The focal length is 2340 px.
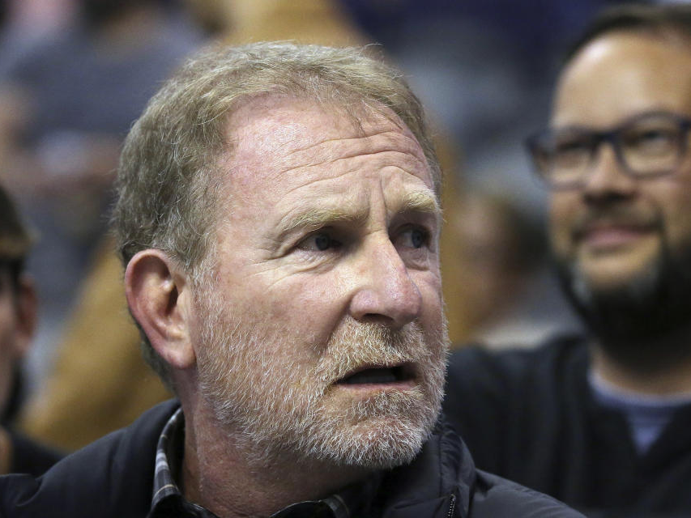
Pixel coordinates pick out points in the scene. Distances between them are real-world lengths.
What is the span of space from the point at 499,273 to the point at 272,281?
7251 millimetres

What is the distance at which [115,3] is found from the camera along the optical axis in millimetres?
11891

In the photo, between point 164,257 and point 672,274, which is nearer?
point 164,257

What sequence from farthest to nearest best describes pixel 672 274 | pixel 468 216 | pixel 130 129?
pixel 468 216 > pixel 672 274 > pixel 130 129

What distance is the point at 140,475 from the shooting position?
539 cm

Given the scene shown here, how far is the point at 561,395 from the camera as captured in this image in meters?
8.30

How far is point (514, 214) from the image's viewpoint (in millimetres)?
12195

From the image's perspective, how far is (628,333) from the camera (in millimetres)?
8133

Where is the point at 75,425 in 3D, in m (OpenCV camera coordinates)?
(-1.12, 0.69, 9.74)

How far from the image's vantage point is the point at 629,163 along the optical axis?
8109 mm

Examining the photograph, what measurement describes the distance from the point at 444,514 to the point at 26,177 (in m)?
8.30

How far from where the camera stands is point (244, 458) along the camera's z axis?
523cm

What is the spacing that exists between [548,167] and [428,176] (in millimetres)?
3391

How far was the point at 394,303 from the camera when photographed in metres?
4.86

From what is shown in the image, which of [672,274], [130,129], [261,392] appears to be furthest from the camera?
[672,274]

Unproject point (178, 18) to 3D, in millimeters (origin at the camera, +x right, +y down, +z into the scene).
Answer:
(-942, -1360, 13227)

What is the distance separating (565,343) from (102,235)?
130 inches

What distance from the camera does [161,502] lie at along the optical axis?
16.8 ft

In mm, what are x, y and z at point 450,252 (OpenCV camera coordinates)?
(452, -30, 10133)

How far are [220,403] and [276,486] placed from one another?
23 centimetres

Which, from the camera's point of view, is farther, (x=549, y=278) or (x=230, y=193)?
(x=549, y=278)

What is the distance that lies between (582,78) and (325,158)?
3.58 metres

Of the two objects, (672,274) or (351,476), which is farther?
(672,274)
